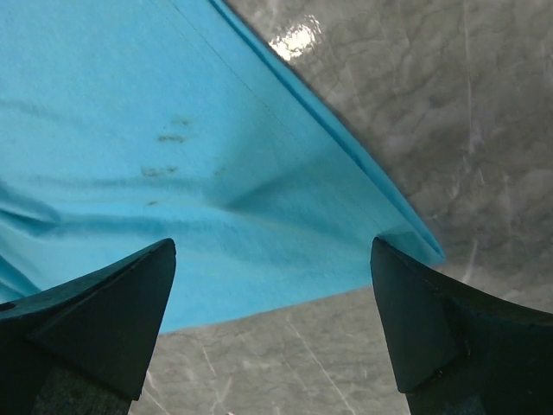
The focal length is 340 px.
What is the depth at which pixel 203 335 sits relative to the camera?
23.5 cm

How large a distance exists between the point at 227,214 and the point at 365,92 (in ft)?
0.292

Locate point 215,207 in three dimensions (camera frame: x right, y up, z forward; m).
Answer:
(-0.034, -0.001, 0.173)

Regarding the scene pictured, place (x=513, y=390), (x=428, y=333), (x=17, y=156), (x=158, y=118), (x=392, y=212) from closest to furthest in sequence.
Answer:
1. (x=513, y=390)
2. (x=428, y=333)
3. (x=392, y=212)
4. (x=158, y=118)
5. (x=17, y=156)

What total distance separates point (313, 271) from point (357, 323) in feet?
0.125

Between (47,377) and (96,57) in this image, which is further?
(96,57)

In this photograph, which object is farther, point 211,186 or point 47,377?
point 211,186

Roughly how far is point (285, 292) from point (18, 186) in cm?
19.9

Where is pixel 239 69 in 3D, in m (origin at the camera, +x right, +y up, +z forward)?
(-0.017, 0.054, 0.135)

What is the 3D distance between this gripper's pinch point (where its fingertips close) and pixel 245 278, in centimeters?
4.9

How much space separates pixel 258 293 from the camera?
0.631ft

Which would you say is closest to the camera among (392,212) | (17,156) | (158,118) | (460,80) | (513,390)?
(513,390)

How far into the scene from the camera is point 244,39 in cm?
12.8

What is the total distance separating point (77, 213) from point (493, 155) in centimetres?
23.3

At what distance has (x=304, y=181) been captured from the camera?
148mm

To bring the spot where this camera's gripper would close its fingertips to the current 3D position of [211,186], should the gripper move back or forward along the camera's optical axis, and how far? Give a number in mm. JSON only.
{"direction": "forward", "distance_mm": 19}

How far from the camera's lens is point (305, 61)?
12.5cm

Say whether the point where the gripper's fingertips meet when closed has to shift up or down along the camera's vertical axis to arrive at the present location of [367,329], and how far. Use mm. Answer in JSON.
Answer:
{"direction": "down", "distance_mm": 46}

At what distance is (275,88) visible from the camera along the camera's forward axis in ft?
0.437

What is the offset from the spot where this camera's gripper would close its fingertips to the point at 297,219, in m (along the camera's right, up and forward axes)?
(0.012, 0.012, 0.009)

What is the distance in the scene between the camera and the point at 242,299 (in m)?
0.200

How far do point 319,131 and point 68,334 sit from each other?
0.104 m

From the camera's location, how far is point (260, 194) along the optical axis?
0.523ft

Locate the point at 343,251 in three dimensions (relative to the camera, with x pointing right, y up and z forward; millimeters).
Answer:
(28, -21, 158)

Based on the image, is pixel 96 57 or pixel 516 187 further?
pixel 96 57

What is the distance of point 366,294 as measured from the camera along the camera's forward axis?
165 millimetres

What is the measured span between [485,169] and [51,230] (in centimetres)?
26.5
